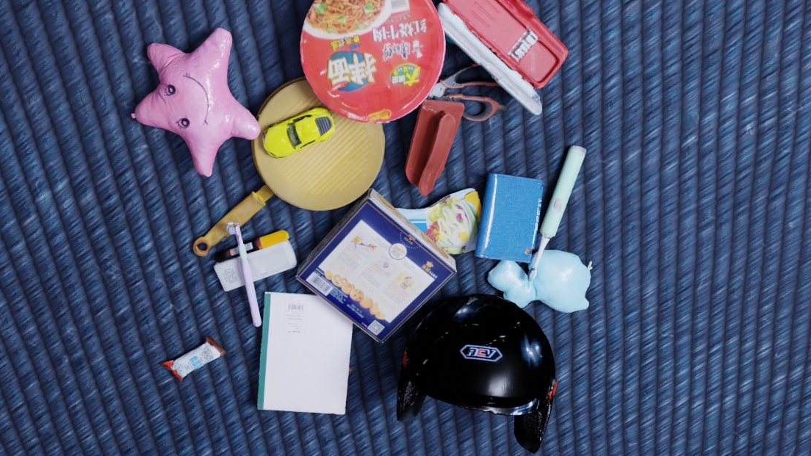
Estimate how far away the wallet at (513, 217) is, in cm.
104.9
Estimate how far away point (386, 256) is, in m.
1.028
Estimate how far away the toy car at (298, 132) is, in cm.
94.3
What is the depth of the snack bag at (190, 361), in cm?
111.8
